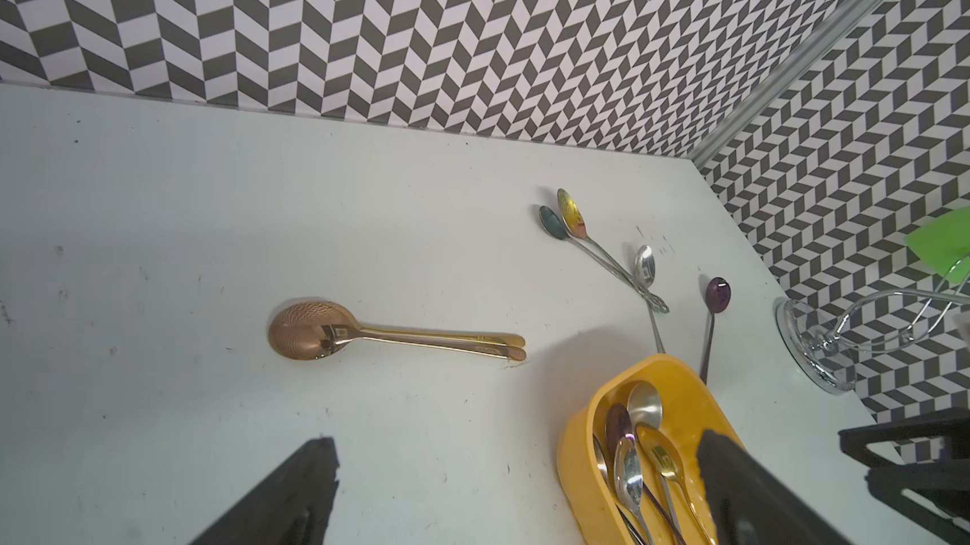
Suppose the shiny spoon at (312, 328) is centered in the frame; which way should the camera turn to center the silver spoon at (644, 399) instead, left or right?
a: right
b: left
a: right
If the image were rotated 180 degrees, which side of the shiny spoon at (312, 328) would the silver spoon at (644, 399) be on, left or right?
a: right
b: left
b: left
